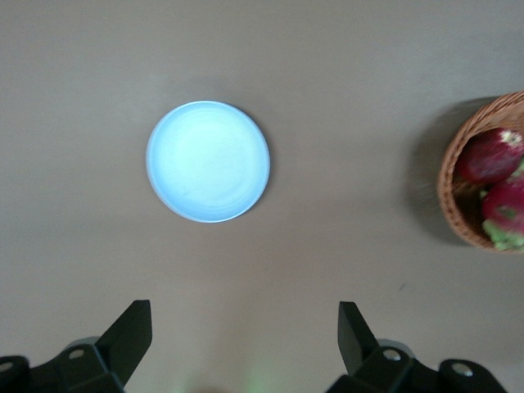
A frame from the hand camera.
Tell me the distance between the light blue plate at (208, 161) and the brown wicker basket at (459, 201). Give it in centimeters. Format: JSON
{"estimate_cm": 42.3}
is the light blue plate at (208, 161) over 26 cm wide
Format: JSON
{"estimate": false}
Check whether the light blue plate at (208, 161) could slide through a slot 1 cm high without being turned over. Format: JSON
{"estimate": false}
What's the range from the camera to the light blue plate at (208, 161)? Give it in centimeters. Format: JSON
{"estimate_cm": 53.5}
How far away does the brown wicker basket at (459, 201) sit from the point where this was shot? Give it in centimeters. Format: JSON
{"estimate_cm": 52.1}
